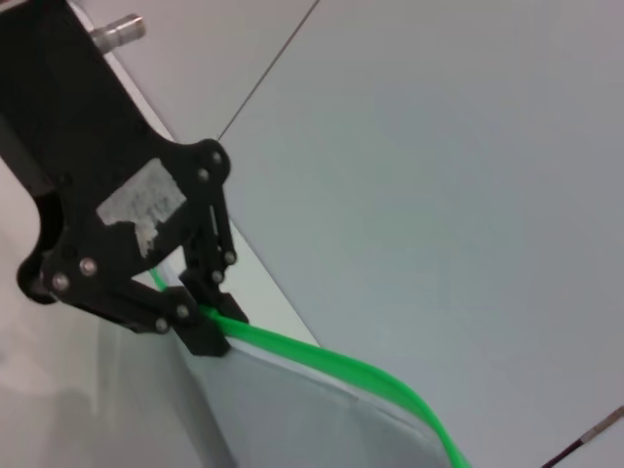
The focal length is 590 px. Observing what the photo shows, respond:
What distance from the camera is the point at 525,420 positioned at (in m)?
0.415

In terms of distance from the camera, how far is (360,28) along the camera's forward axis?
489 mm

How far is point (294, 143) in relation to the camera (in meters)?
0.541

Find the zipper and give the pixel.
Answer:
[331, 363]

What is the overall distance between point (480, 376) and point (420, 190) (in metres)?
0.147

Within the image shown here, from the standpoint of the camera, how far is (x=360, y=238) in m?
0.500

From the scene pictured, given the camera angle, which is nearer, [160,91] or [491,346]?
[491,346]

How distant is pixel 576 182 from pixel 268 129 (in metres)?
0.284

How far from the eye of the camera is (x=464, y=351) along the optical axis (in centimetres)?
44.4

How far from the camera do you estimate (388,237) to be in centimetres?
48.2

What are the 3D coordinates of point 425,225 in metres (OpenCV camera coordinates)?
(0.084, -0.008, 0.461)

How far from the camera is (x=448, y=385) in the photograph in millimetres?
452

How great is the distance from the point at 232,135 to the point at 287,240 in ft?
0.409

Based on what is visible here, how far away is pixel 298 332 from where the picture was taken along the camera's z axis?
1.711 ft

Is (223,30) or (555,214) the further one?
(223,30)

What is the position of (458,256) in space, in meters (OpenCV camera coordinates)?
(0.105, 0.016, 0.444)

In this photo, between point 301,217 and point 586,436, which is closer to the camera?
point 586,436

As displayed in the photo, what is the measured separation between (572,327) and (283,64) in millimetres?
331

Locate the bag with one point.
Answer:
(292,419)
